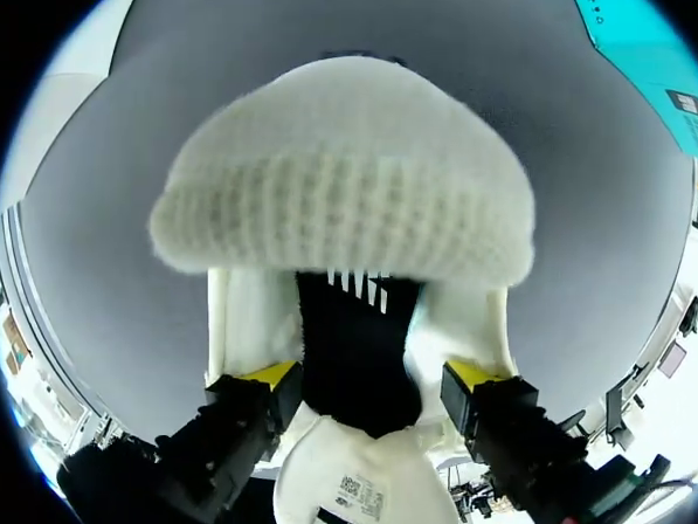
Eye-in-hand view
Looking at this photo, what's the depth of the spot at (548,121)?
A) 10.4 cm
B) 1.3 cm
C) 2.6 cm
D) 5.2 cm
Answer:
A
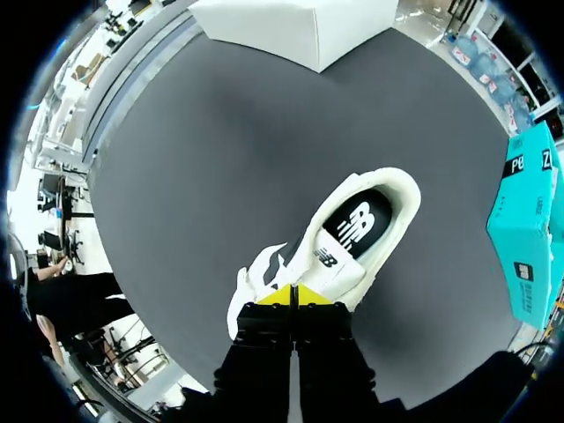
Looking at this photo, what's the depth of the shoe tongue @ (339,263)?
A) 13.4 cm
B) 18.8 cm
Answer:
A
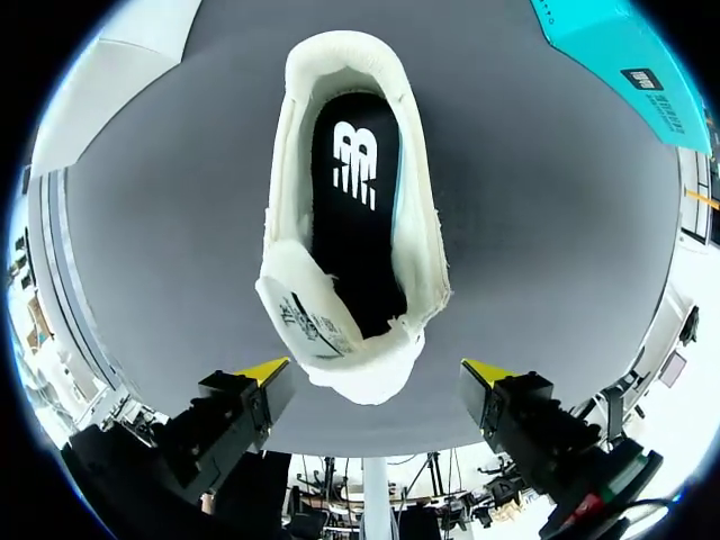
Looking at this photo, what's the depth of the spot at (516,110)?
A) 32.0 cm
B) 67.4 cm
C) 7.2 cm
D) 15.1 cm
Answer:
D
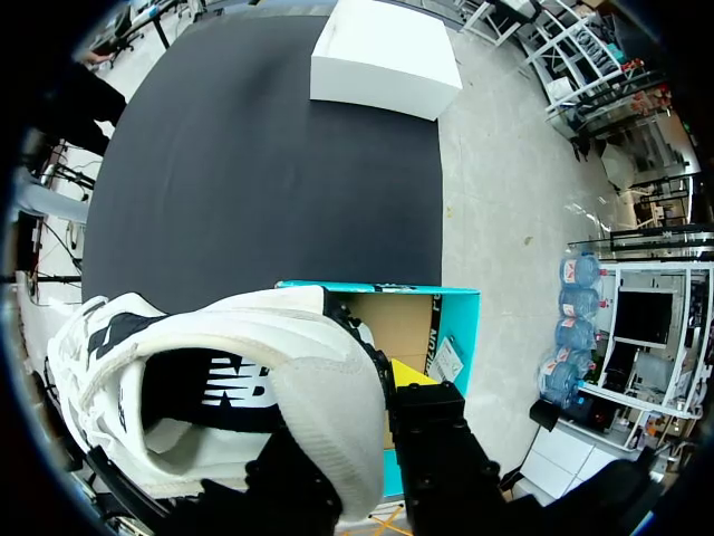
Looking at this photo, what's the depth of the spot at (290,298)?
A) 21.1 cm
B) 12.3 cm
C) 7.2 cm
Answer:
B
